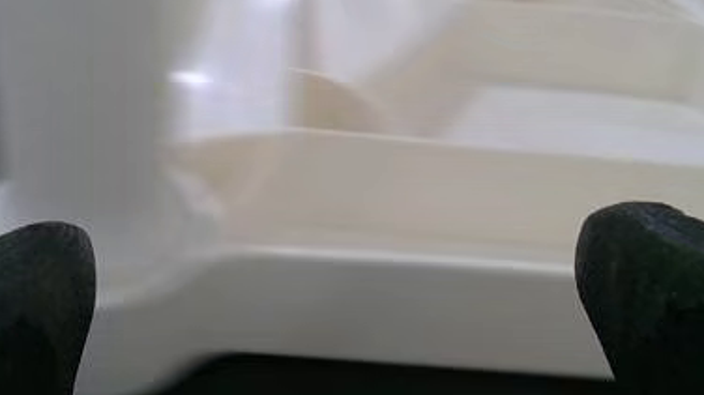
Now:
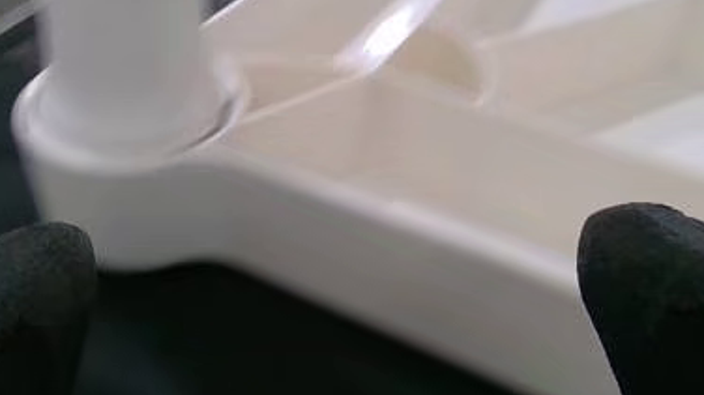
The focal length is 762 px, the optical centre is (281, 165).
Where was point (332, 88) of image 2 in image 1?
moved
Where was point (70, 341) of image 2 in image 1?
on the gripper
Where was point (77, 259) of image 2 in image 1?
on the gripper
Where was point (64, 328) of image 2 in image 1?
on the gripper
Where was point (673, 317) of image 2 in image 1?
on the gripper
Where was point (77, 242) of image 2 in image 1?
on the gripper
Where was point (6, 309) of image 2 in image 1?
on the gripper
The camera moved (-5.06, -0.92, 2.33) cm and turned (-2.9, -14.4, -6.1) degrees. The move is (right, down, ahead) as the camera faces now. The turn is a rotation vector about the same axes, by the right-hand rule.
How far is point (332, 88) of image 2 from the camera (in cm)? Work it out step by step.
Match in image 1: it moved, so can't triangulate
Depth: about 18.1 cm
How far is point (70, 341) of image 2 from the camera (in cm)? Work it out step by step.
Match in image 1: it moves with the camera, so can't triangulate
Depth: about 9.0 cm
